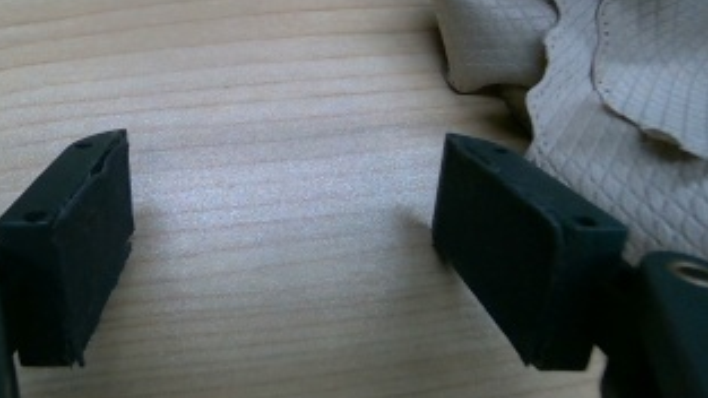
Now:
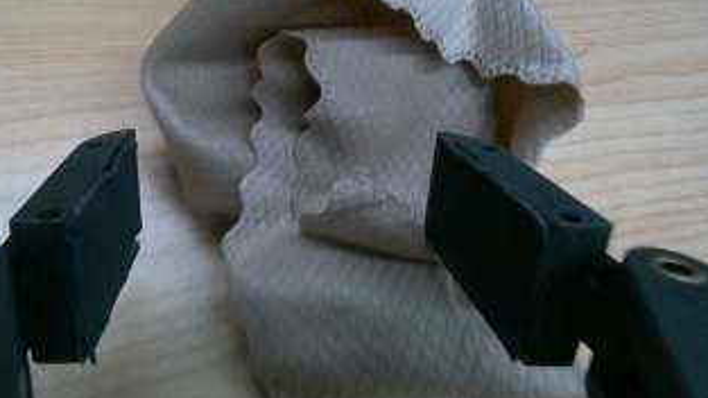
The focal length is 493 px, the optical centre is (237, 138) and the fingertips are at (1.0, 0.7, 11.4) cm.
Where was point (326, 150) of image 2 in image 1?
[636, 14]
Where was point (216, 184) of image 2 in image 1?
[500, 46]
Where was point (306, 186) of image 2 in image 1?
[605, 55]
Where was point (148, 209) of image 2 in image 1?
[401, 83]
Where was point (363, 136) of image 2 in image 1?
out of view
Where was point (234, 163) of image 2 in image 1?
[527, 22]
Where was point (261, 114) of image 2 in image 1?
out of view
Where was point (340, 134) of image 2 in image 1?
out of view
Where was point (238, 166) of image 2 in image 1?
[533, 25]
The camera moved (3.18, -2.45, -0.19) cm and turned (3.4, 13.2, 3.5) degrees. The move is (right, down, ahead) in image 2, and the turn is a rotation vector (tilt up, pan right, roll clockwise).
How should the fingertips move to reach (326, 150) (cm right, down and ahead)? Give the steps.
Same point in image 1: (636, 14)
Lens distortion: small
Corrected for the turn = (636, 14) rotated by (-3.4, -13.2, -3.5) degrees = (466, 42)
Disparity in x = 466 − 326 = 140 px
Pixels from centre = 466 − 237 = 229 px
Depth = (focal length × move right − pixels from centre × move ahead) / disparity = (493 × 3.18 − 229 × (-0.19)) / 140 = (1567.74 − (-43.51)) / 140 = 1611.25 / 140 = 11.5 cm
Right of the camera = (x − centre x) × depth / focal length = (326 − 237) × 11.5 / 493 = 2.1 cm
Down from the camera = (y − centre y) × depth / focal length = (150 − 138) × 11.5 / 493 = 0.3 cm
From the fingertips = (right, down, depth) − fingertips = (2.1, 0.3, 11.5) − (1.0, 0.7, 11.4) = (1.1, -0.4, 0.1) cm
Would closing now pinch that exact spot? yes
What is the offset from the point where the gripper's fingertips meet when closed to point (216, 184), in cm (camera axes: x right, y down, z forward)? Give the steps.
Same point in image 1: (500, 46)
Lens distortion: small
Corrected for the turn = (500, 46) rotated by (-3.4, -13.2, -3.5) degrees = (362, 72)
Disparity in x = 362 − 216 = 146 px
Pixels from centre = 362 − 237 = 125 px
Depth = (focal length × move right − pixels from centre × move ahead) / disparity = (493 × 3.18 − 125 × (-0.19)) / 146 = (1567.74 − (-23.75)) / 146 = 1591.49 / 146 = 10.9 cm
Right of the camera = (x − centre x) × depth / focal length = (216 − 237) × 10.9 / 493 = -0.5 cm
Down from the camera = (y − centre y) × depth / focal length = (184 − 138) × 10.9 / 493 = 1.0 cm
From the fingertips = (right, down, depth) − fingertips = (-0.5, 1.0, 10.9) − (1.0, 0.7, 11.4) = (-1.5, 0.3, -0.5) cm
Would closing now pinch that exact spot? yes
